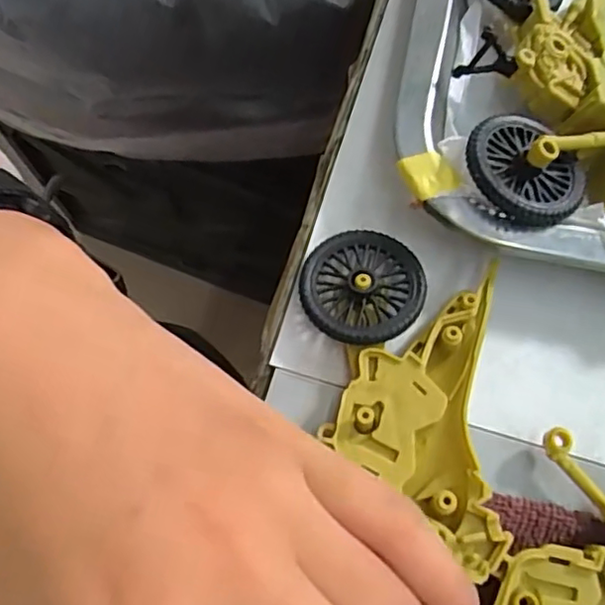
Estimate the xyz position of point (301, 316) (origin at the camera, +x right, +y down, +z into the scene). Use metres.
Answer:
(0.000, 0.004, 0.195)

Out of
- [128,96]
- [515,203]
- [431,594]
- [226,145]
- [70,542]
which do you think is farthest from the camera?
[226,145]

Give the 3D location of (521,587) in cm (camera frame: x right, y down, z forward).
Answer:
(5.7, 7.4, 15.9)

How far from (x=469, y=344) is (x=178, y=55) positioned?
32.3 centimetres

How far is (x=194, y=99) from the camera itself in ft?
1.49

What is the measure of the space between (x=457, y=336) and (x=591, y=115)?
8.4 centimetres

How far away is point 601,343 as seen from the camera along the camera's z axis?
0.20 meters

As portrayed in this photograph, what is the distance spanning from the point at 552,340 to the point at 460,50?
0.347 ft

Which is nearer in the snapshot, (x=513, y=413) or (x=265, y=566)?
(x=265, y=566)

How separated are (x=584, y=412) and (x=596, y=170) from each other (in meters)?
0.08

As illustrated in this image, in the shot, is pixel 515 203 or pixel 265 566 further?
pixel 515 203

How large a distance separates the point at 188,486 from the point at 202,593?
1.9 cm

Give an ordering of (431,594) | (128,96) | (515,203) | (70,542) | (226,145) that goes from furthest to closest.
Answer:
(226,145)
(128,96)
(515,203)
(431,594)
(70,542)

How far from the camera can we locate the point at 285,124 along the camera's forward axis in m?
0.47

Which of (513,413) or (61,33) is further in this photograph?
(61,33)

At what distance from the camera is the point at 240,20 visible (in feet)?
1.25

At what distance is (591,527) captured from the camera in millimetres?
170

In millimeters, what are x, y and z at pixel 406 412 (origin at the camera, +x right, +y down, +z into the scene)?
(30, 31, 175)

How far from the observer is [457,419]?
0.17 m

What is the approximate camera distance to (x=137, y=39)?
40.6 cm

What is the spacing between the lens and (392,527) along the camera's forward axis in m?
0.13

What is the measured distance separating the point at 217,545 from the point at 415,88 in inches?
5.96

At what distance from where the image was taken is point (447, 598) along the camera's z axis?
13.4 centimetres
